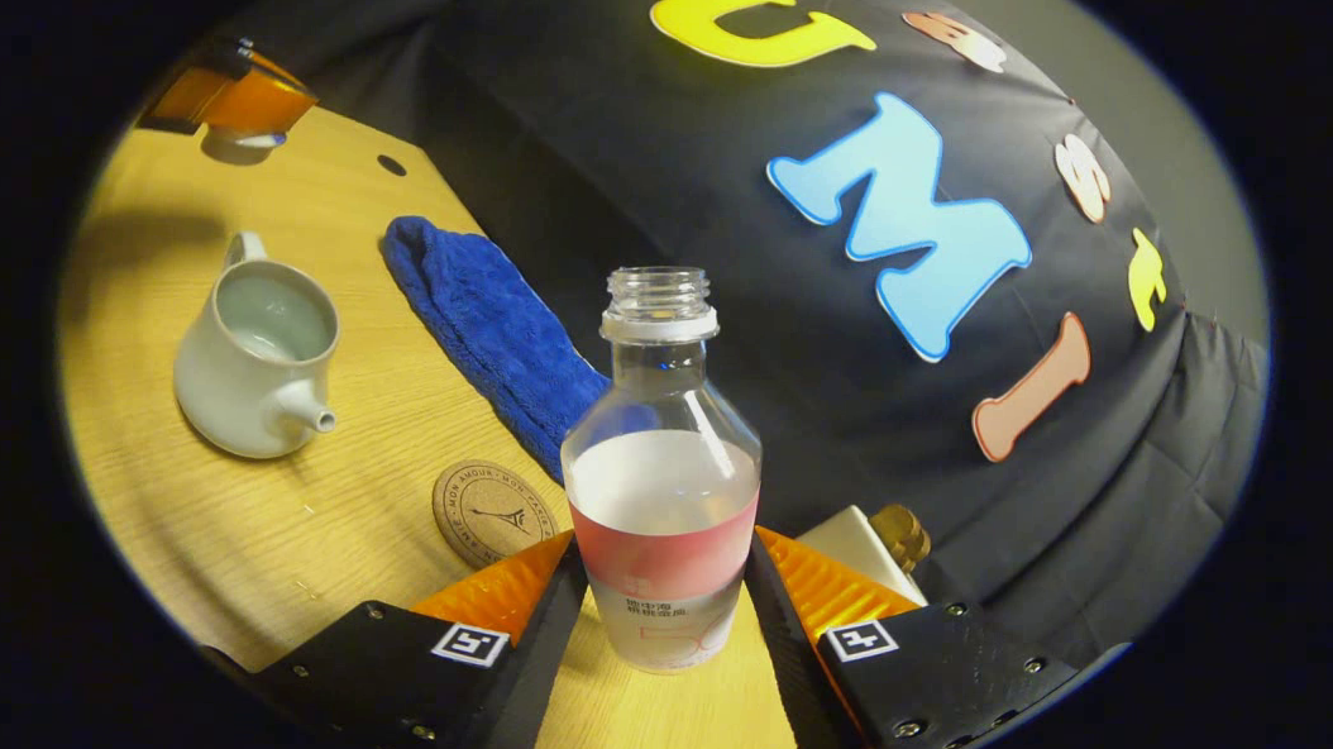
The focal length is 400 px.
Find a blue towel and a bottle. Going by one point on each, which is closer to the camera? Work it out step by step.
Blue towel: pixel (492, 325), depth ≈ 33.2 cm
Bottle: pixel (662, 445), depth ≈ 10.1 cm
Compare the depths: 10.1 < 33.2
Answer: bottle
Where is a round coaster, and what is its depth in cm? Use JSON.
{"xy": [492, 518], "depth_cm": 20.3}
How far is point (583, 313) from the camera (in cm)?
53.5
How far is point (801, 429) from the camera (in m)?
0.490
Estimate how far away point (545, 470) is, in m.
0.286
